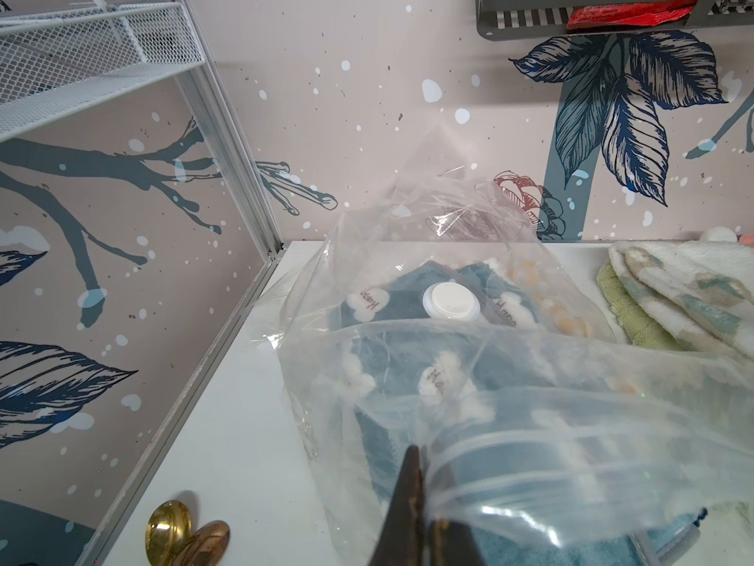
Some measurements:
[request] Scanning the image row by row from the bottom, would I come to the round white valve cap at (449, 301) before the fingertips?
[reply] No.
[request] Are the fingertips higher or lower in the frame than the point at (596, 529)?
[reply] Higher.
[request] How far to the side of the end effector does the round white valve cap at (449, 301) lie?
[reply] Right 3.4 centimetres.
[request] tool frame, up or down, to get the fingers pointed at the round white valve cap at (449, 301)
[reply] Down.
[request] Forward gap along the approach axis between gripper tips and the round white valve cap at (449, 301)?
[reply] 25.4 centimetres.
